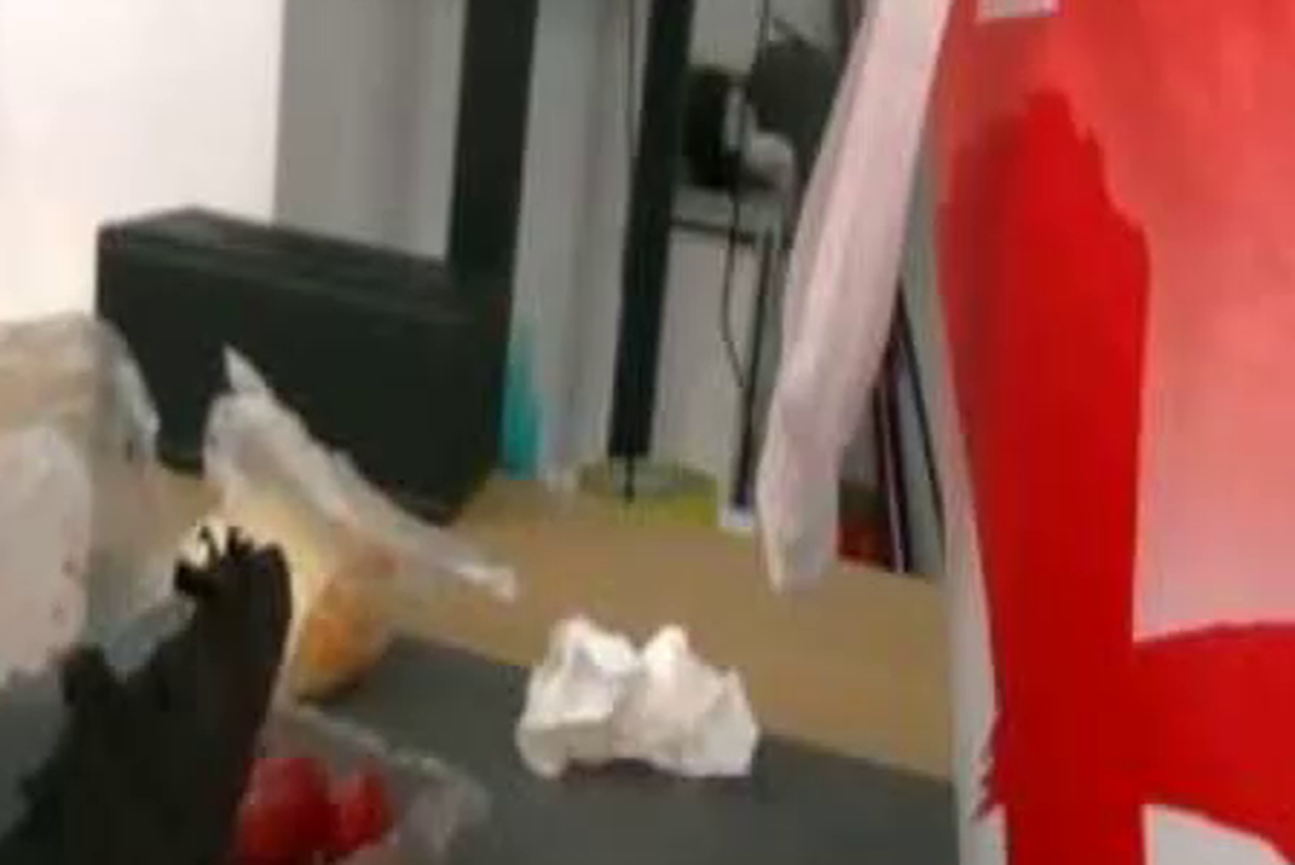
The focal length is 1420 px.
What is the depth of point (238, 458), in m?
0.554
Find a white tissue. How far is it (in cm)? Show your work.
Location: (602, 701)
Endpoints: (527, 697), (744, 697)
Size in the image = 744 - 527 = 217 px
Real size ≈ 8.7 cm
Distance from the camera = focal length * real size / size in the image = 1420 * 8.7 / 217 = 56.9 cm
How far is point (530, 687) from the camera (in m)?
0.566
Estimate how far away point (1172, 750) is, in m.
0.236
